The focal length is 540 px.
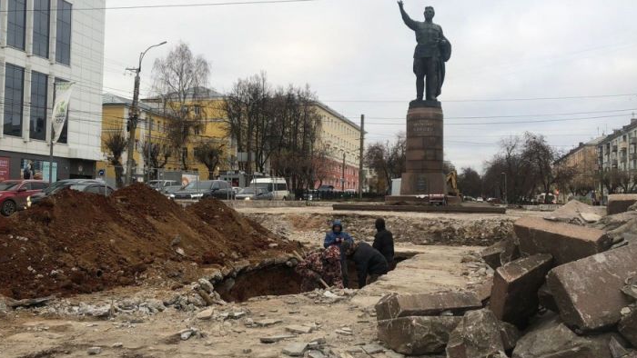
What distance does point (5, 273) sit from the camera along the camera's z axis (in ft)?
23.4

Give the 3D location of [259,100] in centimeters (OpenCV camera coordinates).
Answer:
(-547, -733, 5026)

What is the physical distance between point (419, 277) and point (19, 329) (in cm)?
636

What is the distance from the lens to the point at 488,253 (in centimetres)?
682

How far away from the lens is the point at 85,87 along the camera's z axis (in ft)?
143

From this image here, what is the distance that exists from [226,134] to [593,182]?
4462 cm

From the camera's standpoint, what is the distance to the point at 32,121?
128 feet

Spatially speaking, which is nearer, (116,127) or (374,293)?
(374,293)

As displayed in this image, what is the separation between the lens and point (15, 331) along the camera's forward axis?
556 centimetres

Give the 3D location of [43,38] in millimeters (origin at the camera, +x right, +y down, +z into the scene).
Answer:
(-20608, -10524, 40163)

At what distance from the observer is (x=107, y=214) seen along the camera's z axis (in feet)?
32.6

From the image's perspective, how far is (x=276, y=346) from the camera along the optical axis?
4934mm

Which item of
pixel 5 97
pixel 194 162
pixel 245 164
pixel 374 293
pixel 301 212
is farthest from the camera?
pixel 194 162

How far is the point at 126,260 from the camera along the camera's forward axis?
28.1 feet

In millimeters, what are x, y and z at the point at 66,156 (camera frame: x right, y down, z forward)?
(-19695, -1745, 42071)

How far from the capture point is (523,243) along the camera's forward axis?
5301mm

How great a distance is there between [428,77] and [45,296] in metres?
19.7

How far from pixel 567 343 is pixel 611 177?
214 ft

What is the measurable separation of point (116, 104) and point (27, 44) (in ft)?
80.4

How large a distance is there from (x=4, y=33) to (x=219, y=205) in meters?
31.9

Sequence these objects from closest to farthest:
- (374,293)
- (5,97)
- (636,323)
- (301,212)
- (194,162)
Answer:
(636,323) < (374,293) < (301,212) < (5,97) < (194,162)

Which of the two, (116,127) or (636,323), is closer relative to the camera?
(636,323)

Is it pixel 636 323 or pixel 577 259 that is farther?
pixel 577 259
